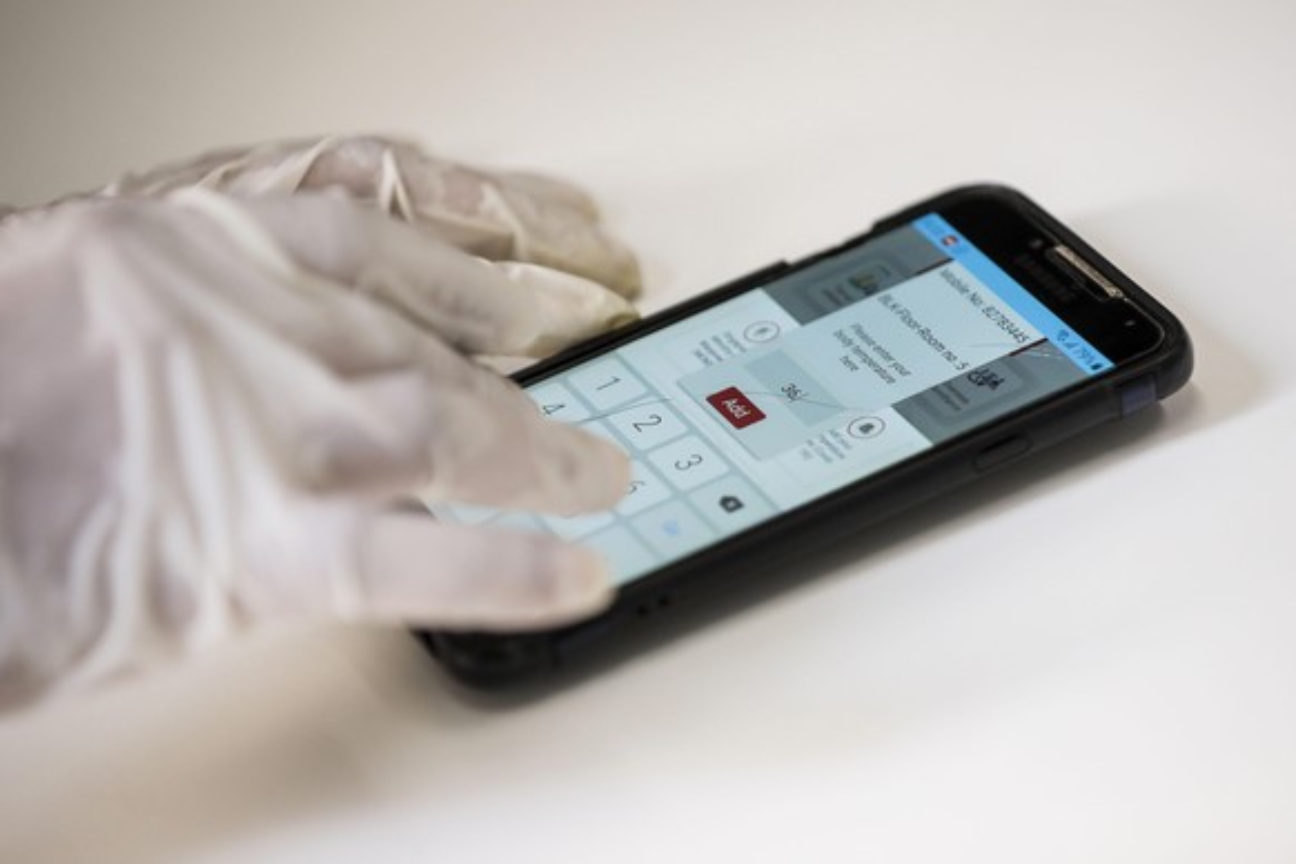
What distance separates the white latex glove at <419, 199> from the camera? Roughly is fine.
0.51m
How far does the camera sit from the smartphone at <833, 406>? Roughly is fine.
0.48m
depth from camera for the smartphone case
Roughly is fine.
0.46m
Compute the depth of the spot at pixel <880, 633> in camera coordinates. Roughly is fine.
0.46m
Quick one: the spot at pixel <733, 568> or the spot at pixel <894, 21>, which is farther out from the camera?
the spot at pixel <894, 21>
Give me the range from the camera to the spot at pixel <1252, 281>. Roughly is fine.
0.51m
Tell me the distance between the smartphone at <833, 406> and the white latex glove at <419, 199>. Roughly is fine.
0.08m
